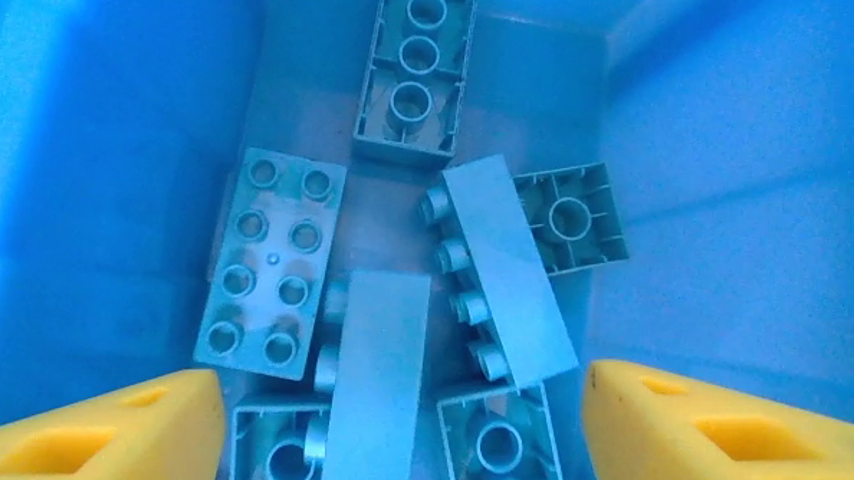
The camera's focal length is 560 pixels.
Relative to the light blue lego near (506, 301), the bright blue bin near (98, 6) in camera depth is closer.
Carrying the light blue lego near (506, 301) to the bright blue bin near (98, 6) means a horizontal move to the left in the frame.
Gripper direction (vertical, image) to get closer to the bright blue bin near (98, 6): up.
